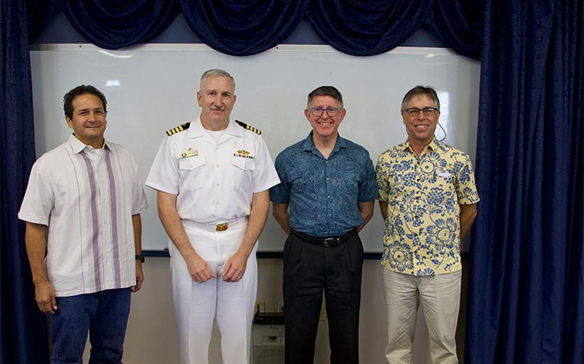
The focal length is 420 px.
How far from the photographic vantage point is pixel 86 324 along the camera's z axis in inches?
75.7

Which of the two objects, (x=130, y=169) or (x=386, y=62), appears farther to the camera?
(x=386, y=62)

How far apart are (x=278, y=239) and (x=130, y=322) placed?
3.57ft

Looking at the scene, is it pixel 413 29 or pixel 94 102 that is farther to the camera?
pixel 413 29

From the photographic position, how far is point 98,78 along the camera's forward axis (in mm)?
2523

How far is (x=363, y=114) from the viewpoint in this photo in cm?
257

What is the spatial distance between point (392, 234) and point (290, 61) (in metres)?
1.17

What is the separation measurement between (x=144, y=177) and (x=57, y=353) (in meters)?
1.08

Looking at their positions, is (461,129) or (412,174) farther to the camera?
(461,129)

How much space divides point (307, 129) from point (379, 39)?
2.20ft

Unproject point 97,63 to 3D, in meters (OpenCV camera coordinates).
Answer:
(-1.16, -0.70, 2.52)

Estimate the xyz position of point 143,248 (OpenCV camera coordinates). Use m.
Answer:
(-0.92, 0.42, 2.63)

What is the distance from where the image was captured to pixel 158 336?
2699 mm

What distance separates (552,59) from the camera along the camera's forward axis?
2.28 m

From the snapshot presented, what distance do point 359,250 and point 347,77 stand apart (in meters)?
1.04

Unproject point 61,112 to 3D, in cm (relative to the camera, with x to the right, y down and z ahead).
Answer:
(-139, -42, 256)

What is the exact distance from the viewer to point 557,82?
226 centimetres

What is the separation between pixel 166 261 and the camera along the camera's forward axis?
264 centimetres

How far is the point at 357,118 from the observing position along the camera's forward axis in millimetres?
2574

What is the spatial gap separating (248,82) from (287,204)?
79 cm

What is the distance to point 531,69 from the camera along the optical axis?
2281 millimetres
